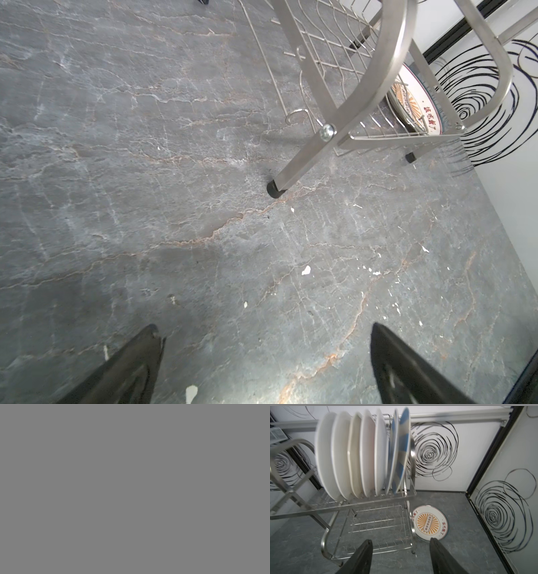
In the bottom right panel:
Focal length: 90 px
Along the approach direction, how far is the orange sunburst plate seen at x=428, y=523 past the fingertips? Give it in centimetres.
That'd be 30.4 centimetres.
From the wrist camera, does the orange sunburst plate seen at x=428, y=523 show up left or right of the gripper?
Right.
